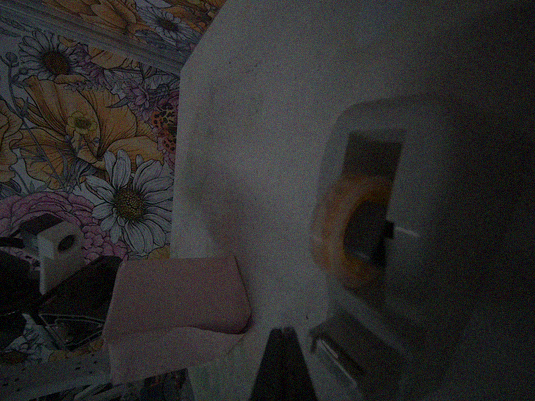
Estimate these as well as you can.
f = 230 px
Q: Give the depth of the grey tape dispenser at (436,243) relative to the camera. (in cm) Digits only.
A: 6.3
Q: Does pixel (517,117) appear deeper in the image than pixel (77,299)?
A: no
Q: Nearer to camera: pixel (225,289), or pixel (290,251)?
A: pixel (290,251)
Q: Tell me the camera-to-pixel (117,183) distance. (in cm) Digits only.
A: 77.9
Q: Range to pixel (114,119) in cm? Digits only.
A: 74.8
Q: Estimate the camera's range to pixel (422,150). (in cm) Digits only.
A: 6.2
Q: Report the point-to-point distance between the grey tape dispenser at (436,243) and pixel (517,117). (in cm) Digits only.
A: 6.1
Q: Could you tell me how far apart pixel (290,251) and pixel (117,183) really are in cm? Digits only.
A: 78.1
